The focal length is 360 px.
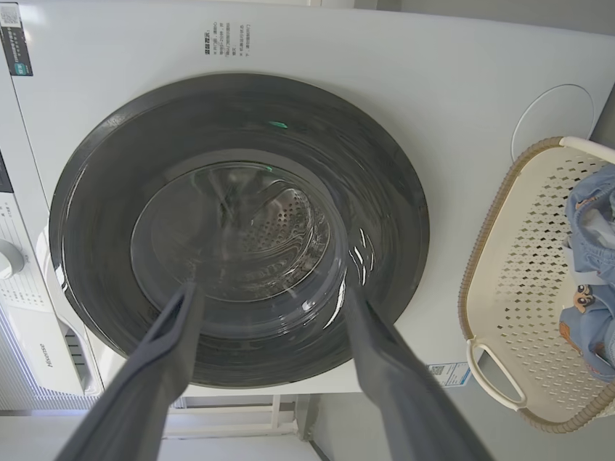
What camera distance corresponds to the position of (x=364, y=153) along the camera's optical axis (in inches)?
14.97

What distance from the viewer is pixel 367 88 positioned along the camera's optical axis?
38.4cm

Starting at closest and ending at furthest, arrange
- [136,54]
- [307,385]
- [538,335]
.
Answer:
[136,54] → [538,335] → [307,385]

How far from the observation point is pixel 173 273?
486 millimetres

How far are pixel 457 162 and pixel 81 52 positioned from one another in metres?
0.424

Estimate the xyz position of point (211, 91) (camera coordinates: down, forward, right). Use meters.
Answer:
(-0.124, 0.312, -0.085)

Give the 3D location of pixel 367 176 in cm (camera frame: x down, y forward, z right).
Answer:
(-5.8, 40.1, 6.4)

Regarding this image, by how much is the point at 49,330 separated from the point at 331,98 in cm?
50.2

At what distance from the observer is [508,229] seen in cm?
49.3

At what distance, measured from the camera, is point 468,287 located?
0.529 m

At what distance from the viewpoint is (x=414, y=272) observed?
1.592 ft

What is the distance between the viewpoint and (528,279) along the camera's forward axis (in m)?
0.517

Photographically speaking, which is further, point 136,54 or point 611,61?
point 611,61

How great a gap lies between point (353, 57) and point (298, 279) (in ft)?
1.025

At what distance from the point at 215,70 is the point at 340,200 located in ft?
0.650

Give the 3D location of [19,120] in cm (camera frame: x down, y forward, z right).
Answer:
(-11.3, 33.0, -29.4)

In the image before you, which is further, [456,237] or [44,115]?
[456,237]

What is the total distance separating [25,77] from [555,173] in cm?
57.3

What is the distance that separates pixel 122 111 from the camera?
0.312 m

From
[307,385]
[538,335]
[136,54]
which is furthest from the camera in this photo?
[307,385]

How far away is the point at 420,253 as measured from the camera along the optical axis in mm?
467

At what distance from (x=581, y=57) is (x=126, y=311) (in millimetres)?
617

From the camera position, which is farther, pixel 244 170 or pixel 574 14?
pixel 574 14
